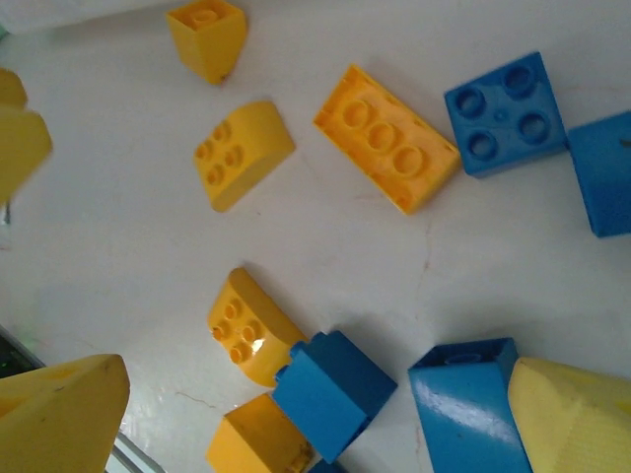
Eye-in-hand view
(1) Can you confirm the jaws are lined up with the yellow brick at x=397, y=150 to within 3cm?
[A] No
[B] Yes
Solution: A
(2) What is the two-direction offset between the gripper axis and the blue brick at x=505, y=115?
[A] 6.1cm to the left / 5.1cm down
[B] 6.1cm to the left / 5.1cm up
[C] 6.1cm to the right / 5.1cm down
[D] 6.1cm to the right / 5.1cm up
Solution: D
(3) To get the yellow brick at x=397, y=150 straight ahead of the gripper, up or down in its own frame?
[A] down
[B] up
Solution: B
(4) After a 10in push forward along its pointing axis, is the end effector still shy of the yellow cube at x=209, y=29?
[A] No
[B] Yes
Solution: A
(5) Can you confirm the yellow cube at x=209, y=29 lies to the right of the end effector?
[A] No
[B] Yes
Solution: A
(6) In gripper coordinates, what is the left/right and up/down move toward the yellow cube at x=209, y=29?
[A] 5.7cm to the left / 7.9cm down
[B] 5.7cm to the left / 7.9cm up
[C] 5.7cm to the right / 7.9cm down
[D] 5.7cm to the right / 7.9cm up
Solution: B
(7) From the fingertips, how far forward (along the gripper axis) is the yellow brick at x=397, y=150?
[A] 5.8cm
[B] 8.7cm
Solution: B
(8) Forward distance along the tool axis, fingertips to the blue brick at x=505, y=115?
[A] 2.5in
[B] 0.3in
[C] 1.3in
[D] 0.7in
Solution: A
